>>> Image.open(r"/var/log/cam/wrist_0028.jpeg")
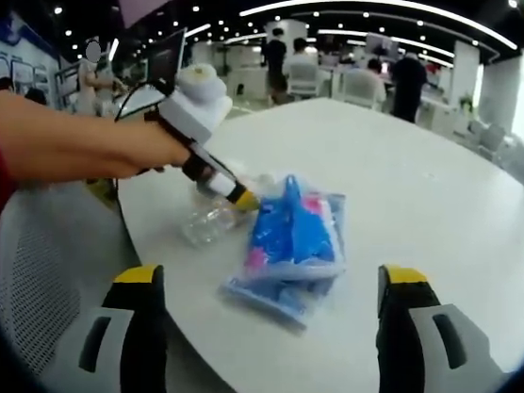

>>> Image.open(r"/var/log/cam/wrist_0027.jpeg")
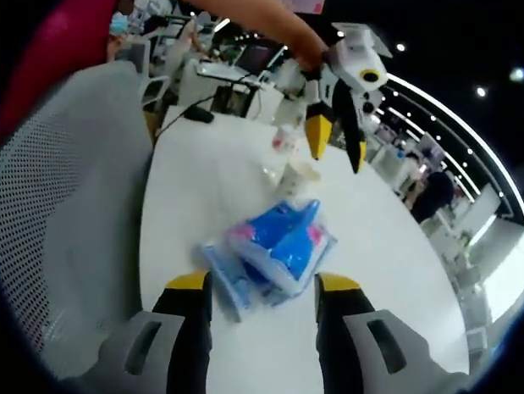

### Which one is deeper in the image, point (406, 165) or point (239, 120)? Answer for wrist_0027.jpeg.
point (406, 165)

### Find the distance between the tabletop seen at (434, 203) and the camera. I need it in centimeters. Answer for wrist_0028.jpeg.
roughly 31.4 centimeters

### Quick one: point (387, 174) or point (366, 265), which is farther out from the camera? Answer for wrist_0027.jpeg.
point (387, 174)

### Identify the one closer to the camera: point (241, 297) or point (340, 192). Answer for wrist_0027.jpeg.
point (241, 297)

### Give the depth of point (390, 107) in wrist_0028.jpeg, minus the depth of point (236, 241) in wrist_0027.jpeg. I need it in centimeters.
191.3 centimeters

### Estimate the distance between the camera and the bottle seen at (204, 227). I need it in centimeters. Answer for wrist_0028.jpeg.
roughly 30.3 centimeters

